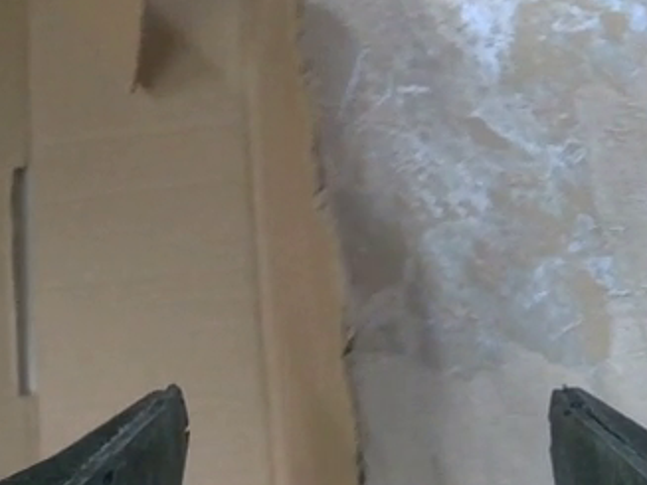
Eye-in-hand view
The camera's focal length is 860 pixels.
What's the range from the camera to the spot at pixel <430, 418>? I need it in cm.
Estimated at 20.6cm.

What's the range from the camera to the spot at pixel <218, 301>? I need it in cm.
Estimated at 21.8cm.

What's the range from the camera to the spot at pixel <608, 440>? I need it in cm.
Estimated at 11.2cm.

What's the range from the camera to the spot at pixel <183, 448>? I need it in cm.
Estimated at 14.4cm.

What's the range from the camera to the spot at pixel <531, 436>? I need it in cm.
Estimated at 20.1cm.

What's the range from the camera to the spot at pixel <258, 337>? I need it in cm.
Estimated at 21.5cm.

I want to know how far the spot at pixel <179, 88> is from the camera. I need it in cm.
Looks like 22.9cm.

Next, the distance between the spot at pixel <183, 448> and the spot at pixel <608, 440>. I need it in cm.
Around 6.9cm, point to point.

